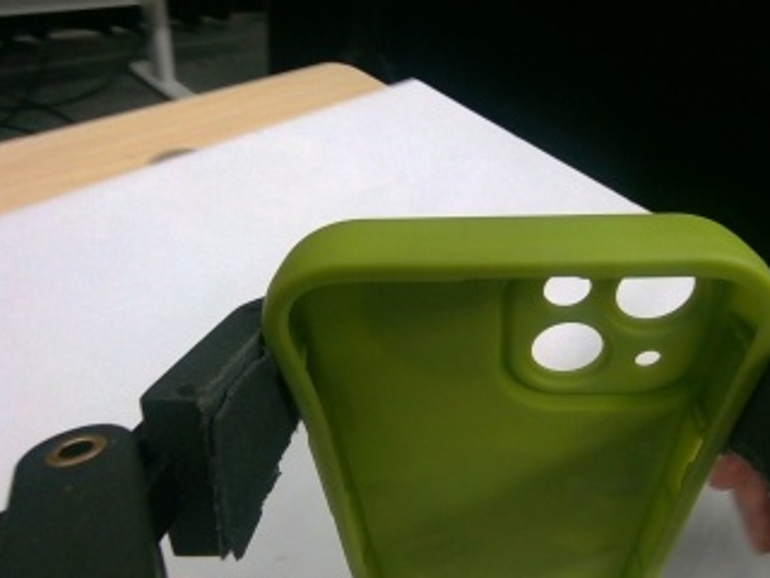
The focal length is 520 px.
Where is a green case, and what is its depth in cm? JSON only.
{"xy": [513, 463], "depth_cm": 10.1}
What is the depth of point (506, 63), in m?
1.003
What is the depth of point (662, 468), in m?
0.103
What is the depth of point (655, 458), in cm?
10.1
